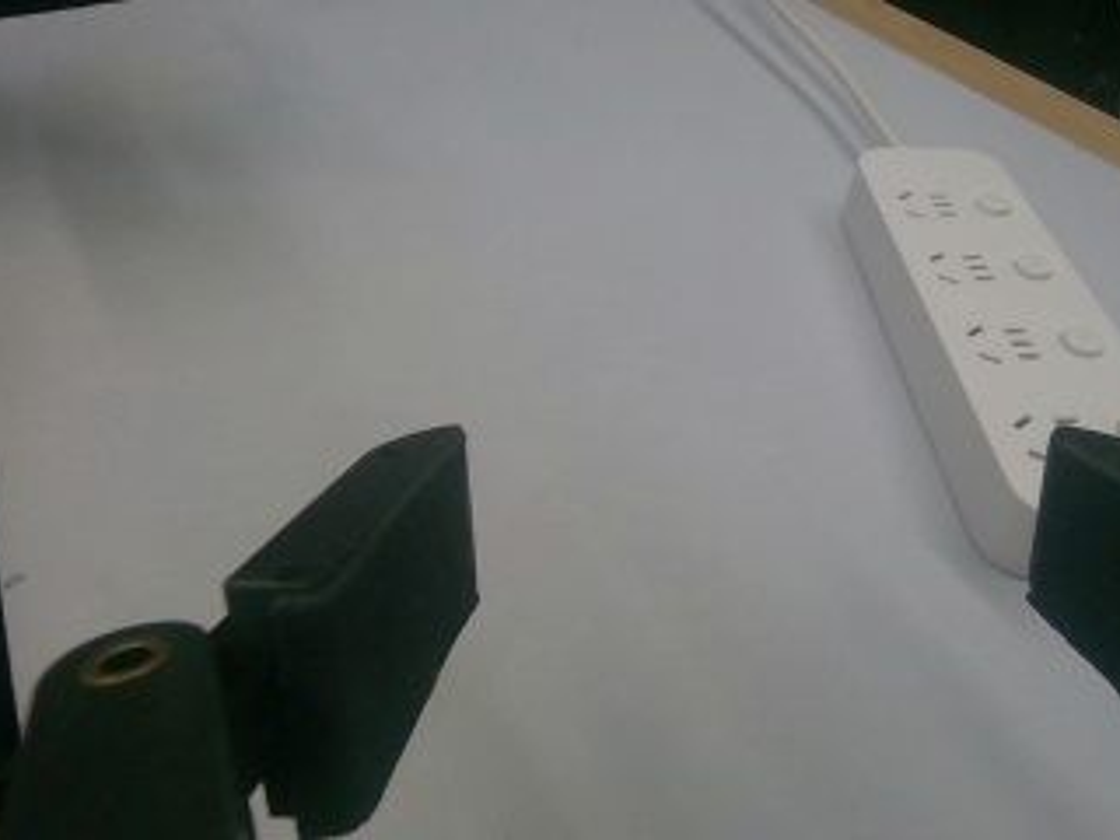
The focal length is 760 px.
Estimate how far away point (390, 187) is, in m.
0.35
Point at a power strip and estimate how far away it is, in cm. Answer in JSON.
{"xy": [1020, 365], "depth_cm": 25.2}
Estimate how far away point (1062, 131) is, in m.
0.48
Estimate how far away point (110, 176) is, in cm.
33.8
